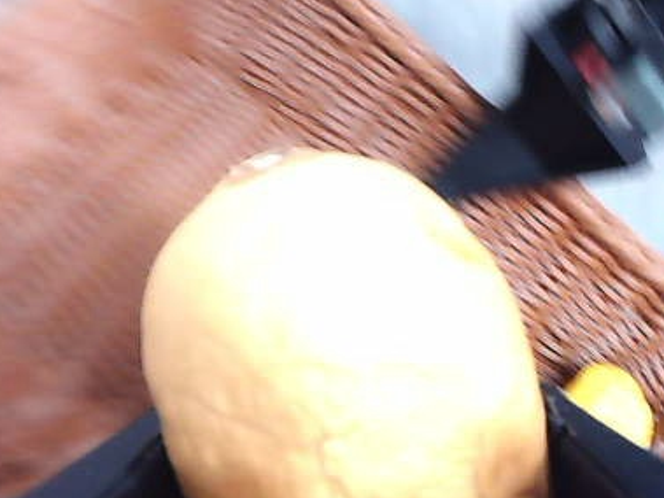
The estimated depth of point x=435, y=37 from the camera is 57.9 cm.
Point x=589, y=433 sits 13.1 cm from the camera.
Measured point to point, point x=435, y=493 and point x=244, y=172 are 6.0 cm apart.
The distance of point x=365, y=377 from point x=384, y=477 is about 1.5 cm.
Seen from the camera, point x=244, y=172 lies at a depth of 13.3 cm.
